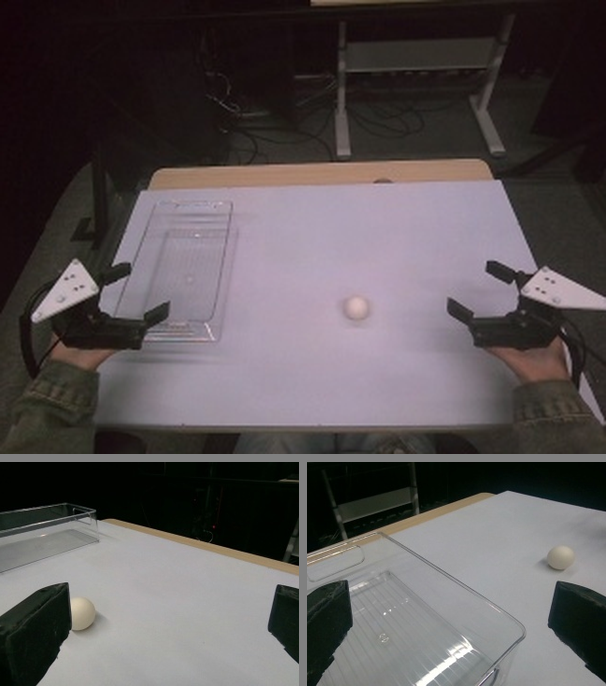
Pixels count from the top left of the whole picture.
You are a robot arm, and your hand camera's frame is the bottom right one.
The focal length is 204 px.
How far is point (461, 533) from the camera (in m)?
0.483
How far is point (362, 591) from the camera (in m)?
0.333
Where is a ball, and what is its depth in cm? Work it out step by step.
Position in the image: (559, 558)
Endpoints: (551, 567), (570, 548)
Span in pixels = √((570 − 551)² + (567 − 548)²) = 27 px
Real span ≈ 4.3 cm
Distance = focal length × real span ÷ span in pixels = 204 × 4.3 ÷ 27 = 32.5 cm
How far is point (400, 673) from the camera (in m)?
0.223
